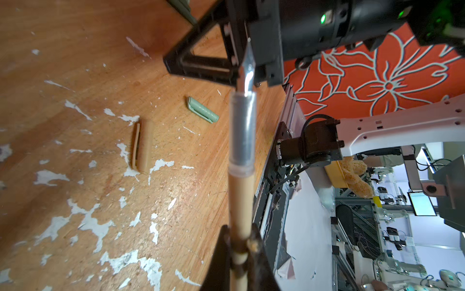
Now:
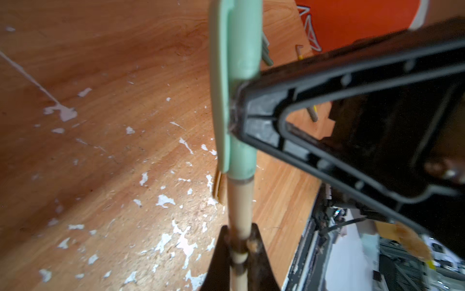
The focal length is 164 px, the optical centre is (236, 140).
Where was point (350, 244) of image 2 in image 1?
[306, 197]
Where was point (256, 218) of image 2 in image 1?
[197, 184]
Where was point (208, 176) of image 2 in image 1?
[120, 145]
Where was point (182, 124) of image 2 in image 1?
[67, 83]
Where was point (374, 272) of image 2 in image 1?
[331, 218]
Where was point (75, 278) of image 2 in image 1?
out of view
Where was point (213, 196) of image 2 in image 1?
[130, 167]
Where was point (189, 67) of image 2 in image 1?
[69, 14]
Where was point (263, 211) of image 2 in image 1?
[204, 177]
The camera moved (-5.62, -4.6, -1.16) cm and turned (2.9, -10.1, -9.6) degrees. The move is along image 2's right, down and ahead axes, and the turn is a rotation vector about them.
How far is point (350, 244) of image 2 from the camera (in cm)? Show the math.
Same point in image 1: (306, 197)
Lens distortion: small, but non-square pixels can throw off triangulation
Depth: about 48.5 cm
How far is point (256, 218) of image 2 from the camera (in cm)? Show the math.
Same point in image 1: (197, 184)
Lens distortion: small, but non-square pixels can throw off triangulation
Depth: about 25.0 cm
